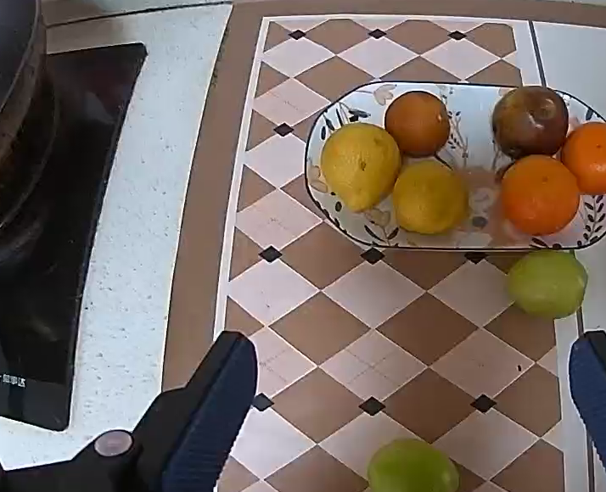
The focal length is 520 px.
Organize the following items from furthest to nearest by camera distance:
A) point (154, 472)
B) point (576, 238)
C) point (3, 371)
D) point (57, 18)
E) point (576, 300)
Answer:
point (57, 18) > point (3, 371) > point (576, 238) > point (576, 300) > point (154, 472)

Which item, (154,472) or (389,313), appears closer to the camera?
(154,472)

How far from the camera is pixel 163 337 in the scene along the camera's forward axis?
0.413m

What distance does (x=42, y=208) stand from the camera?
0.467 metres

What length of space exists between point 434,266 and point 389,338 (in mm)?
68

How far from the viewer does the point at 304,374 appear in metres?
0.388

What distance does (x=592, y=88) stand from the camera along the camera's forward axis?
0.440m

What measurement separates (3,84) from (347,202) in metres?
0.375

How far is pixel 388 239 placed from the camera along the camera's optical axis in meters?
0.394

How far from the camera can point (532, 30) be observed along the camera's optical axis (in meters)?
0.474

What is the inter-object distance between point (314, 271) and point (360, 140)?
11.1 cm

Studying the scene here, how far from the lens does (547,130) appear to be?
36.9 cm

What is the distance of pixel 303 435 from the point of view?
0.371 m

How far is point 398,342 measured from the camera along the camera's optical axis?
386mm

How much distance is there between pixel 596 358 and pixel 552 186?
295mm

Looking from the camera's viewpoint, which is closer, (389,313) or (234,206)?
(389,313)

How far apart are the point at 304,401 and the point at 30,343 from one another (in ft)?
0.834

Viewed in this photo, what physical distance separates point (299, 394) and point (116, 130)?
310mm

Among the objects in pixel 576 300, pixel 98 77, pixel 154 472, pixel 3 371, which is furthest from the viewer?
pixel 98 77

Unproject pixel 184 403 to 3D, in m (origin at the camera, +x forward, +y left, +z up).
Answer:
(0.094, 0.023, -0.030)

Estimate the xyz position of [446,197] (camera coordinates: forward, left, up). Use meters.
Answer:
(0.362, -0.103, 0.035)

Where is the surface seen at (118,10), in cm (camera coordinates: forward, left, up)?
(55.7, 23.6, 27.3)

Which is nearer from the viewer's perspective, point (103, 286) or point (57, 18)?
point (103, 286)
